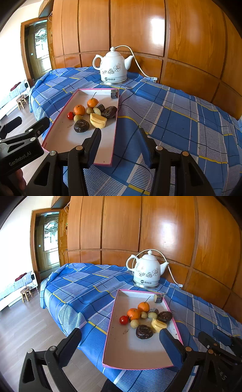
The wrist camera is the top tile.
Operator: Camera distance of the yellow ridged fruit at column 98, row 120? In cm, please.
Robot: 23.9 cm
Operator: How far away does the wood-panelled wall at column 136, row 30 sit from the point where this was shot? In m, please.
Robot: 0.412 m
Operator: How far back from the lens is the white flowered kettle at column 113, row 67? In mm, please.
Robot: 420 mm
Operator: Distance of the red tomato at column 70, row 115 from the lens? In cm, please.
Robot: 26.4 cm
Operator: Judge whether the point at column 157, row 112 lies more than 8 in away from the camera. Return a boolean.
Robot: true
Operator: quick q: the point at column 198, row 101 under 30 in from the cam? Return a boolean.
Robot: true
